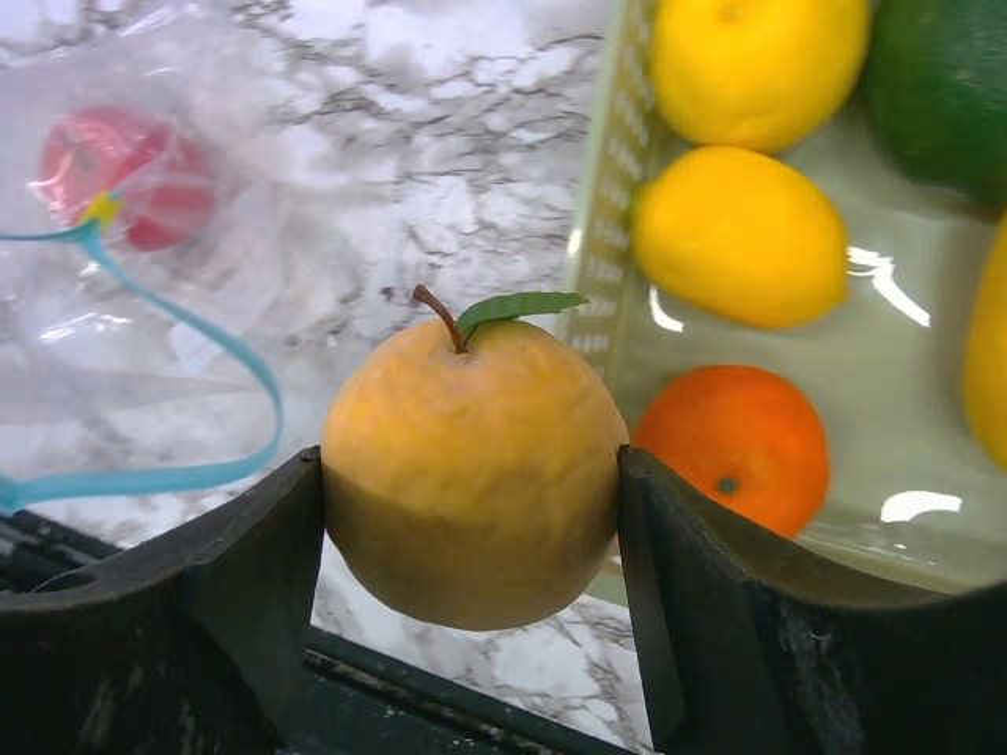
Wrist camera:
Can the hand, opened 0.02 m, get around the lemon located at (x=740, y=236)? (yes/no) no
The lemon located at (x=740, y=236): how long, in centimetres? 8 cm
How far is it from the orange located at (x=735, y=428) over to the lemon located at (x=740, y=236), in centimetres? 7 cm
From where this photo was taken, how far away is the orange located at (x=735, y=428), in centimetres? 22 cm
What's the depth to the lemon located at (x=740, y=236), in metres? 0.21 m
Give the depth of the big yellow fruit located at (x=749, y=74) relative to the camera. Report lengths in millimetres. 203 mm
